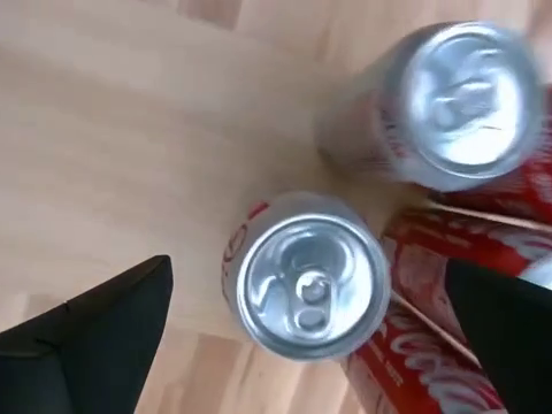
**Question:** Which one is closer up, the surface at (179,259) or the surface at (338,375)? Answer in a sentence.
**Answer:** Between the surface at (179,259) and the surface at (338,375), the one that comes first in depth is the surface at (179,259).

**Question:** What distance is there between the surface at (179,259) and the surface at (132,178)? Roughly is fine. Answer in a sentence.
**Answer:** distance from the surface at (179,259) to the surface at (132,178) is roughly 6 cm

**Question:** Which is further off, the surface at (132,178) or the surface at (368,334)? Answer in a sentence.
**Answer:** From the camera's viewpoint, the farther of the surface at (132,178) and the surface at (368,334) is the surface at (132,178).

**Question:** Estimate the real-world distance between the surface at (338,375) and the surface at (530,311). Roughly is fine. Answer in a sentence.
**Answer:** The surface at (338,375) and the surface at (530,311) sit about 27 cm from each other.

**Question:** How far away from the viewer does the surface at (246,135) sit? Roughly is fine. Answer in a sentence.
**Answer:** Measured from the camera, the surface at (246,135) is 24 cm away.

